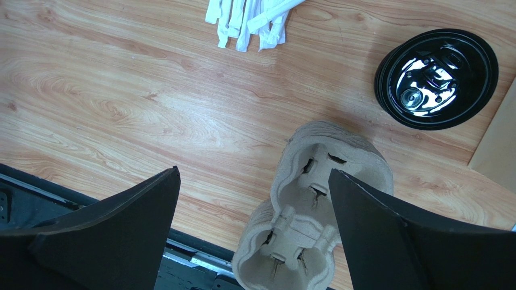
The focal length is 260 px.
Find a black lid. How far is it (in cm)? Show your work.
Pixel: (436, 79)
Edge pixels: (412, 38), (464, 121)
Size in pixels = √((464 - 412)² + (121 - 38)²) = 98 px
Real size ≈ 8.9 cm
Distance = focal length · real size / size in pixels = 260 · 8.9 / 98 = 23.6 cm
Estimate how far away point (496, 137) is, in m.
0.287
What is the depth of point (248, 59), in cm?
33.8
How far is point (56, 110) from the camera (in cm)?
42.0
